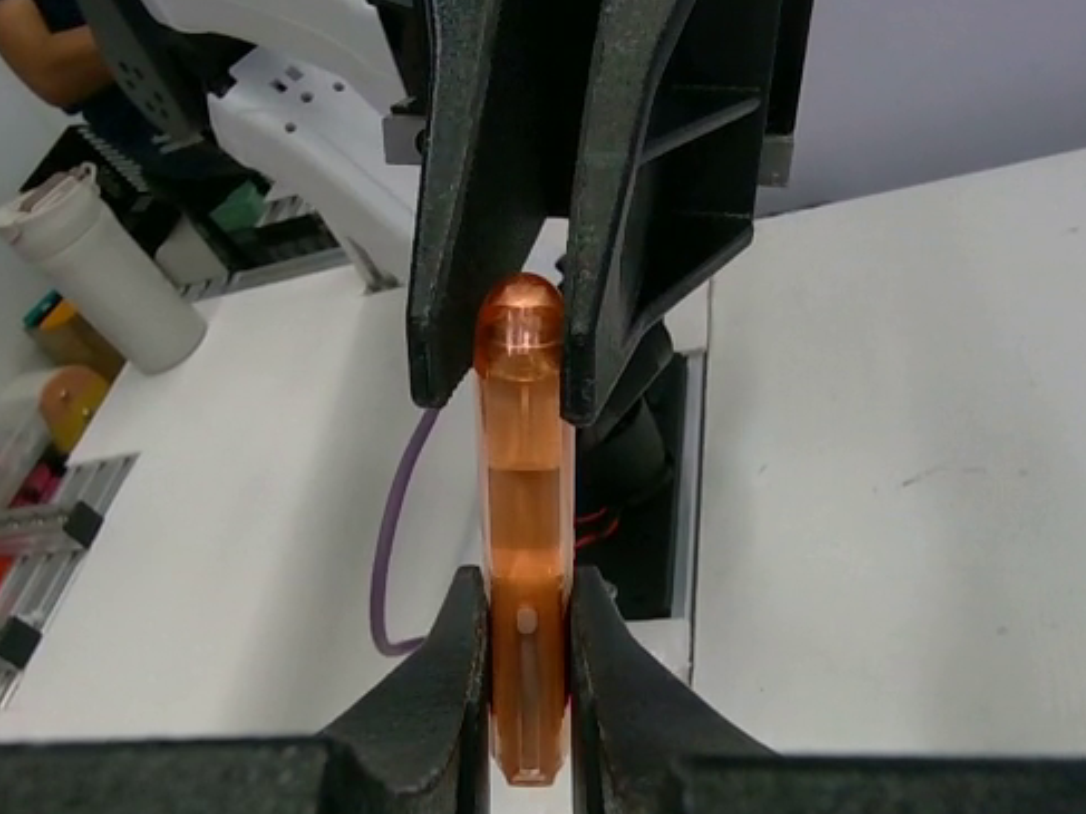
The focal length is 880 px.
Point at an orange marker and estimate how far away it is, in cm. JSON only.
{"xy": [525, 467], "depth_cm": 10.9}
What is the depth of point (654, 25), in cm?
10.7
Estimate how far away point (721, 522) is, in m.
0.504
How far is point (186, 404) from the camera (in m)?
0.801
